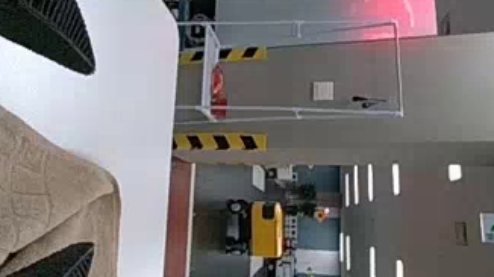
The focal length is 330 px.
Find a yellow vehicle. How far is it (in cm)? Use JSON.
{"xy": [255, 230], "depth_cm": 453.5}
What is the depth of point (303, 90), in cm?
216.7
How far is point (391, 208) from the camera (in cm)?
638.4
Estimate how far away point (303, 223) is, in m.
13.227
